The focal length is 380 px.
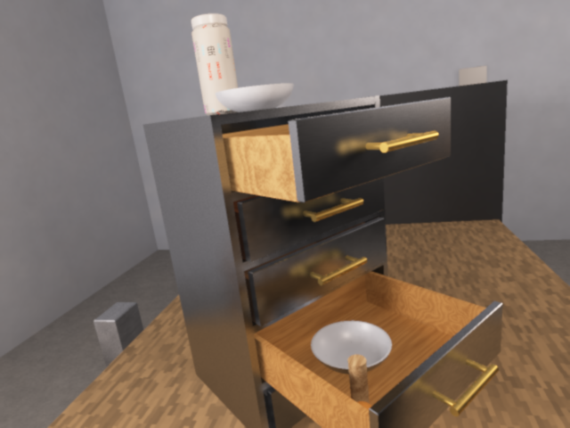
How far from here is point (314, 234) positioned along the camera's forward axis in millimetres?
577

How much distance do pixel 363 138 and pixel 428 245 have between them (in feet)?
3.18

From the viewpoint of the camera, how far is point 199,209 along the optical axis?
0.55 meters

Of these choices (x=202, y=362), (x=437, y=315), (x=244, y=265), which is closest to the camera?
(x=244, y=265)

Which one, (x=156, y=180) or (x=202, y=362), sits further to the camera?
(x=202, y=362)

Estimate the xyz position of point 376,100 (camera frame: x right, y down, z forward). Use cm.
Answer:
(15.6, -19.3, 64.0)

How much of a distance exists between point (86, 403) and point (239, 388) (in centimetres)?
34.7

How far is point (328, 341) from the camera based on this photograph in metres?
0.62

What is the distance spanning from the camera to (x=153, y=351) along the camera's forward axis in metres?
0.88

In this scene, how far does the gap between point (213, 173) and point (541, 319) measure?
786mm

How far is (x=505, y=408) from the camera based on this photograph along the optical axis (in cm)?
60.7

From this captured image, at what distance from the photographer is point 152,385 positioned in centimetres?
76.2

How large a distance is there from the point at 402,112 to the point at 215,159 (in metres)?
0.24

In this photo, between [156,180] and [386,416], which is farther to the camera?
[156,180]

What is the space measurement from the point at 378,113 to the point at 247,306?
12.18 inches

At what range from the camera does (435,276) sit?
1067 millimetres

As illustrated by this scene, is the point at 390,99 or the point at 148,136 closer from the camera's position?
the point at 148,136

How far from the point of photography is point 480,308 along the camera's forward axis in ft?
1.86

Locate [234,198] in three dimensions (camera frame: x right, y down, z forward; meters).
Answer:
(-0.066, -0.020, 0.493)

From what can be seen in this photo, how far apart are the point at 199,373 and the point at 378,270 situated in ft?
1.35

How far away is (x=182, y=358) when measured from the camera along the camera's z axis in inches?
32.93

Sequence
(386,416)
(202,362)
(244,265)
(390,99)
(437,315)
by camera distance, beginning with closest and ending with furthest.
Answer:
(386,416)
(244,265)
(437,315)
(202,362)
(390,99)

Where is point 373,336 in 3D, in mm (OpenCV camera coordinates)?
(145, 200, 614)
